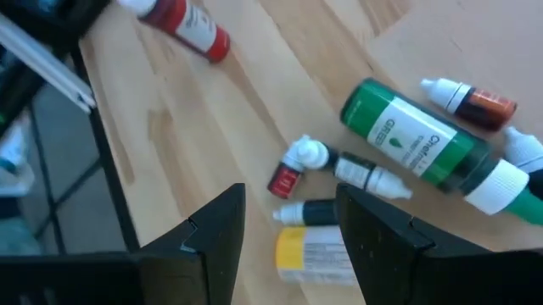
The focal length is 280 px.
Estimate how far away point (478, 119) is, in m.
0.151
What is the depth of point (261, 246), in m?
0.218
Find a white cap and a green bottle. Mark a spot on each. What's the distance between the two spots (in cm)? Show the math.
White cap: at (501, 187), depth ≈ 13.1 cm
Green bottle: at (434, 148), depth ≈ 14.2 cm
Difference in the image plane ≈ 3.2 cm
Depth difference = 14.2 - 13.1 = 1.1 cm
Straight-line distance = sqrt(difference in the image plane^2 + depth difference^2) = sqrt(3.2^2 + 1.1^2) = 3.4 cm
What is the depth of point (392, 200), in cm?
17.9
